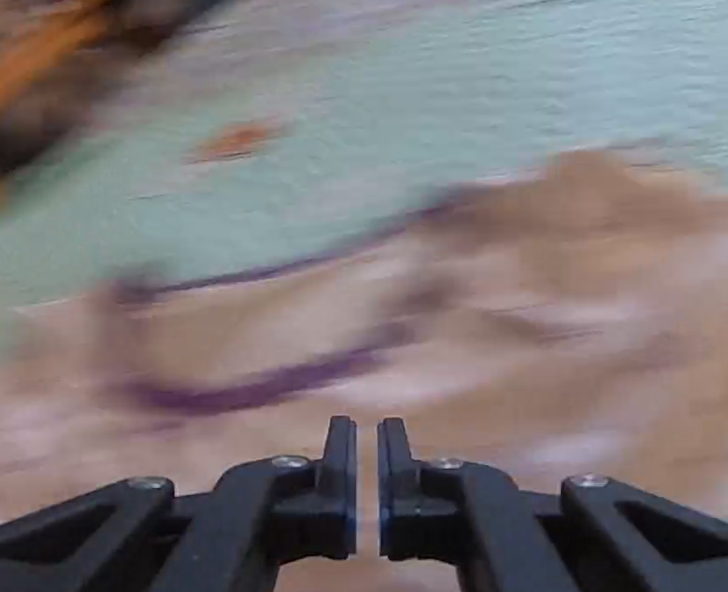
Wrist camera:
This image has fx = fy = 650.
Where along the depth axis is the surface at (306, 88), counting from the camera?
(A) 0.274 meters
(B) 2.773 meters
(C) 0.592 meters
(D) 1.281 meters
C
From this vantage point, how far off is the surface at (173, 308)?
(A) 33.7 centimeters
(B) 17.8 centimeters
A
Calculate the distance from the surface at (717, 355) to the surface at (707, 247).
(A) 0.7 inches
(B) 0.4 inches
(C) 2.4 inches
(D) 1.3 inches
C
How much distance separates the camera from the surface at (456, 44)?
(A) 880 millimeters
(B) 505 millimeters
B
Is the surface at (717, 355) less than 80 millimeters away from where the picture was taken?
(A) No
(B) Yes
A
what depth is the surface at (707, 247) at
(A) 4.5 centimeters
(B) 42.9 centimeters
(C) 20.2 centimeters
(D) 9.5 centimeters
C
